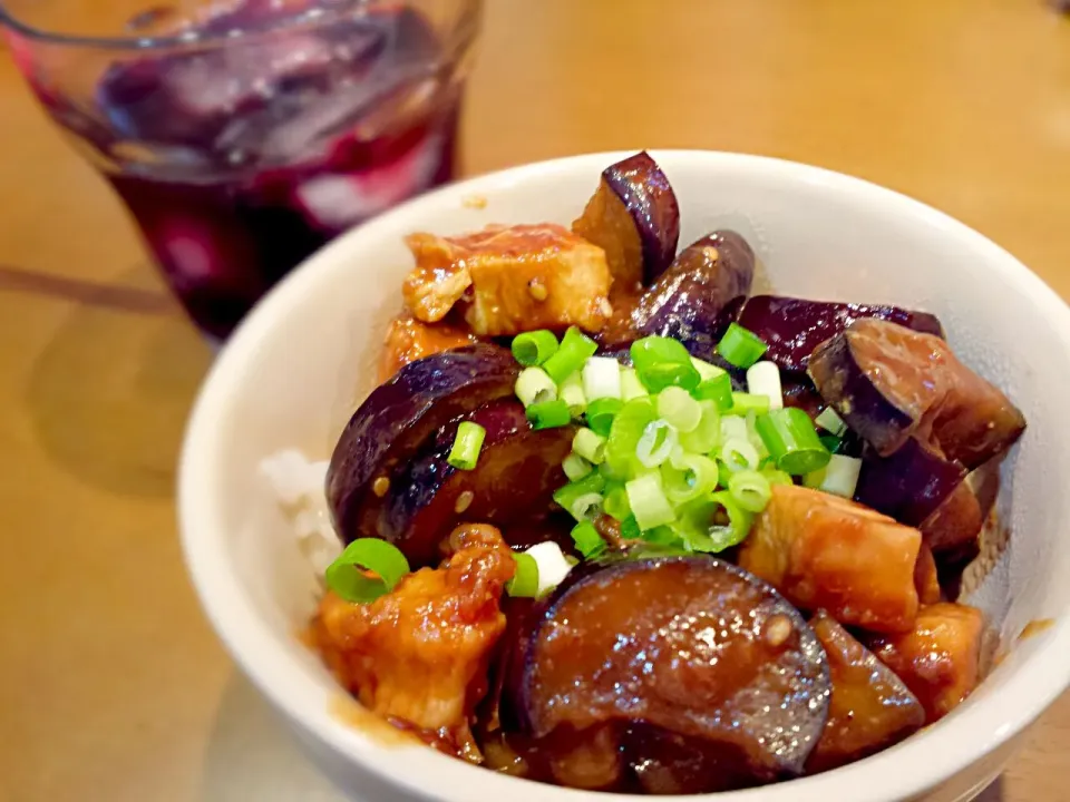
The estimated width of the green onion slice at [361, 563] is 0.9cm.
The vector from the green onion slice at [361, 563] to the browned chicken piece at [425, 641] has a length of 1.9cm.
From one end to the other, the eggplant piece at [678, 663] is roughly 3.9cm.
